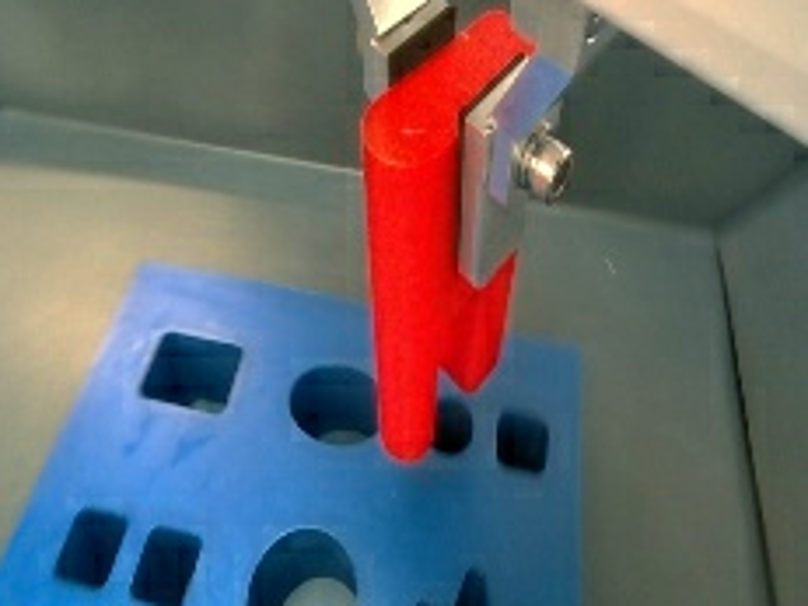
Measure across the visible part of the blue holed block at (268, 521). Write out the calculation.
Actual size: about 22.9 cm
Edges: (22, 521), (578, 521)
Size in pixels = 578 - 22 = 556 px
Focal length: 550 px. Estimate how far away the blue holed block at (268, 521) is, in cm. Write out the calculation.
Distance from the camera = focal length * actual size / size in pixels = 550 * 22.9 / 556 = 22.7 cm
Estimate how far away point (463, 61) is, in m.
0.133
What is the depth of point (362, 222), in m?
0.368
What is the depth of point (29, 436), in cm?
29.2
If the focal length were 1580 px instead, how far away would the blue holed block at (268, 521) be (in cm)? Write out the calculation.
Distance from the camera = focal length * actual size / size in pixels = 1580 * 22.9 / 556 = 65.1 cm
